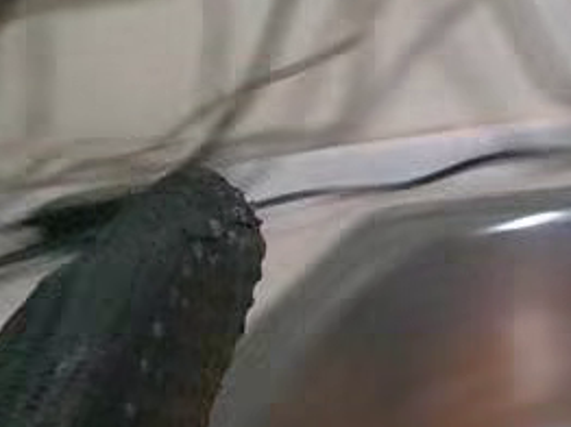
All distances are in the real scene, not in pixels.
Measured point to point, the spot at <212, 334> and the spot at <367, 51> are 549 mm apart.
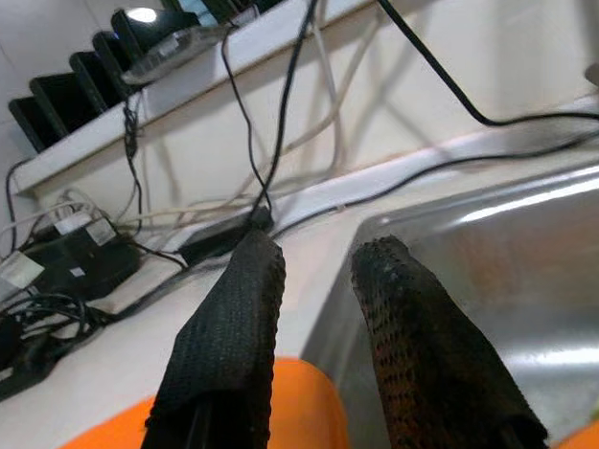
Measured point to point, the spot at <174, 122> and the spot at <177, 295> are 233 mm apart.
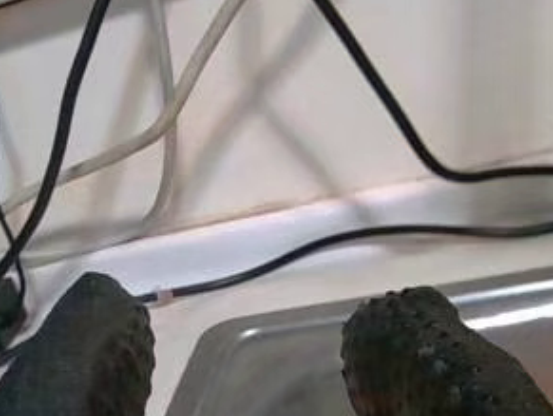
Measured point to point, the spot at <519, 143> and the spot at <105, 396> are 396 mm apart.
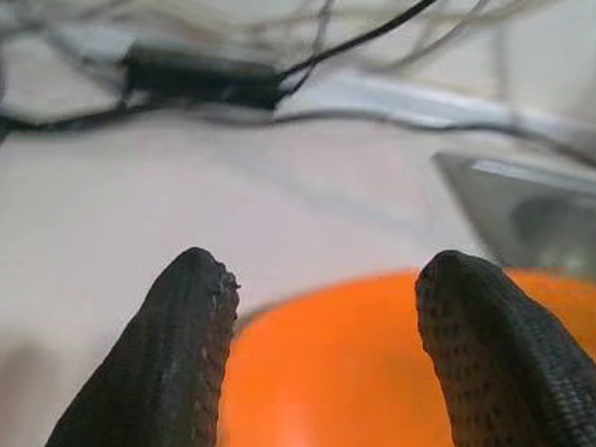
Measured point to point, the spot at <24, 46> and the spot at <539, 392> are 511 mm apart.
